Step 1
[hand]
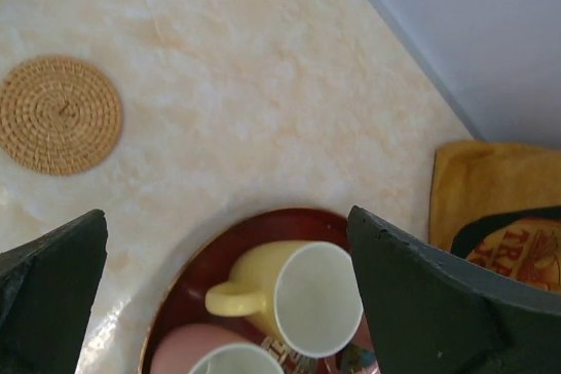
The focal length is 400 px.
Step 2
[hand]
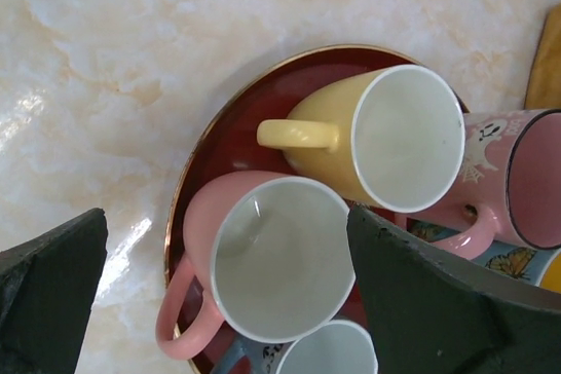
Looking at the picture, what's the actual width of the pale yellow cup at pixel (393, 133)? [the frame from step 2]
7.4 cm
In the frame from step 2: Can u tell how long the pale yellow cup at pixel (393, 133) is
10.6 cm
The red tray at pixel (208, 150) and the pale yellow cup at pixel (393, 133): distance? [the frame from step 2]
12.3 cm
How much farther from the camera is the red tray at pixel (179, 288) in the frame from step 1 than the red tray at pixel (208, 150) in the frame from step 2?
7.3 cm
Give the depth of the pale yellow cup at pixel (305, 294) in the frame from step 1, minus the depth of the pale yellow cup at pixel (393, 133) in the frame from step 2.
6.9 cm
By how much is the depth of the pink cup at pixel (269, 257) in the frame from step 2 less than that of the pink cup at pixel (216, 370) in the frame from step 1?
6.9 cm
